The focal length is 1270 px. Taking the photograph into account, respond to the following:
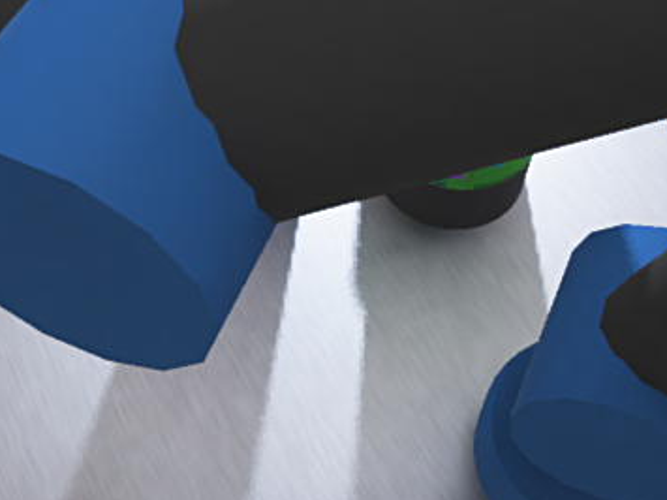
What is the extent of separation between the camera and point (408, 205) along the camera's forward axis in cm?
71.9

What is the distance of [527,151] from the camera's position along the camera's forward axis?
289mm

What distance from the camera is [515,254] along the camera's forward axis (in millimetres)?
717

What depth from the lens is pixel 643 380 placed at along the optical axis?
512mm

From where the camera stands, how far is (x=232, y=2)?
0.287 meters

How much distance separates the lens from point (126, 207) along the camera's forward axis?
26.9 cm

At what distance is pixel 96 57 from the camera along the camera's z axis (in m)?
0.283

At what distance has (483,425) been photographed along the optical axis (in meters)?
0.625

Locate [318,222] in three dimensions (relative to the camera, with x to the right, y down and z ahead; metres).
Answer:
(-0.009, -0.015, 0.721)

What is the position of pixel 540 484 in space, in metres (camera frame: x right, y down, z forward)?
(0.098, 0.111, 0.608)

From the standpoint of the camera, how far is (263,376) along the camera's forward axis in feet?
2.191
